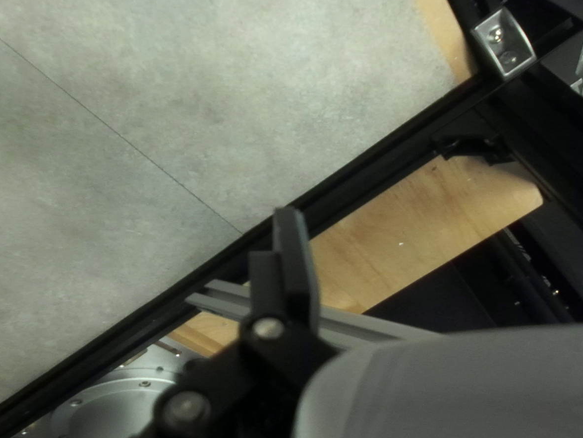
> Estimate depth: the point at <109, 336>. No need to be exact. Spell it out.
Three hundred seventy-one millimetres.
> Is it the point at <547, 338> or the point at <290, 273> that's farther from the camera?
The point at <290, 273>.
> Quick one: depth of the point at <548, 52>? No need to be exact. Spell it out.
Two hundred eighty-six millimetres.
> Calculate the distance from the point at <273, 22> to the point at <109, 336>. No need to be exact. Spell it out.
Two hundred forty-three millimetres.
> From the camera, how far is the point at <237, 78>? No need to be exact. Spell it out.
Two hundred seventy millimetres.
